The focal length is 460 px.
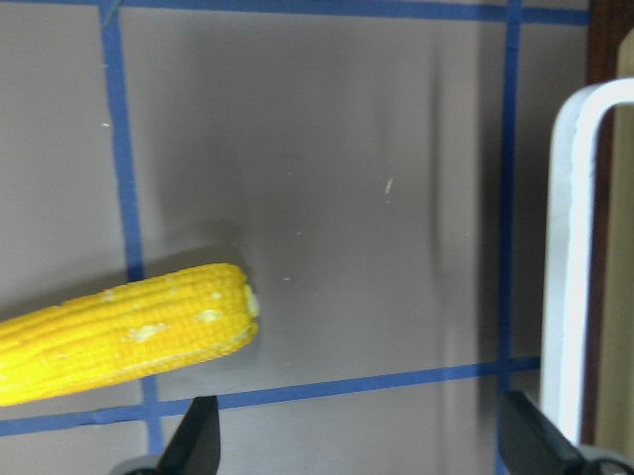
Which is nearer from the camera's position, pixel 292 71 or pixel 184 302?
pixel 184 302

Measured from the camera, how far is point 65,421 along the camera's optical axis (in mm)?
282

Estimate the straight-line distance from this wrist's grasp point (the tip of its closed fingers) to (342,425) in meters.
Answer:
0.172

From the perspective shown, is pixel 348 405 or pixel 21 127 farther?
pixel 348 405

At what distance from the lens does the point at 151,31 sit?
0.254m

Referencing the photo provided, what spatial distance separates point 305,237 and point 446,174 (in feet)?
0.334

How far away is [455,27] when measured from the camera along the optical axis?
0.287 m

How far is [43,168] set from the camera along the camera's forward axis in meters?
0.255

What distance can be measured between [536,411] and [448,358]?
0.202m

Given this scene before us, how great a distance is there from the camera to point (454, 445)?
1.108ft

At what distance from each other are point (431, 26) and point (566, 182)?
0.172m

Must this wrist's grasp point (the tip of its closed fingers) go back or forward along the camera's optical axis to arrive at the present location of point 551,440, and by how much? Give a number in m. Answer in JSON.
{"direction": "back", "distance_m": 0.046}

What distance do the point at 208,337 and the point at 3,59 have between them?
18.4 cm

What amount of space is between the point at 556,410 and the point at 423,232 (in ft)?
0.484

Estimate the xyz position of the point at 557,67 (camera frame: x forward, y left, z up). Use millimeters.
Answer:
(306, -158, 115)

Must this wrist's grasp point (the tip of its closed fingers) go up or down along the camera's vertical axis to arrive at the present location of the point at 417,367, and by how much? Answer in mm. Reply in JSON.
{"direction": "down", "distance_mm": 32}

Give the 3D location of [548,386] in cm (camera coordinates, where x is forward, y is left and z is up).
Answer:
(18.2, -9.1, -5.8)

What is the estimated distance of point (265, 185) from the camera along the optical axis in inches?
11.06

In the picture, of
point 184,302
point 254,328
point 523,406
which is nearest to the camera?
point 523,406

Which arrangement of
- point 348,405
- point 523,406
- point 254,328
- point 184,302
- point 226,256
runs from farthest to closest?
point 348,405 → point 226,256 → point 254,328 → point 184,302 → point 523,406

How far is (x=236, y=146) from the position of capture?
27.4cm

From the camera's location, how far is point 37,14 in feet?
0.794

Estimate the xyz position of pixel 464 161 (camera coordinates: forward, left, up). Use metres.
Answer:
(0.303, -0.095, 0.051)

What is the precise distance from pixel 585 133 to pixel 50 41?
26.0 centimetres

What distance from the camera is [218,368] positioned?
0.296 m

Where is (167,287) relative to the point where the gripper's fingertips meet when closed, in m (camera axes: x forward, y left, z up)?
(0.086, 0.094, 0.032)
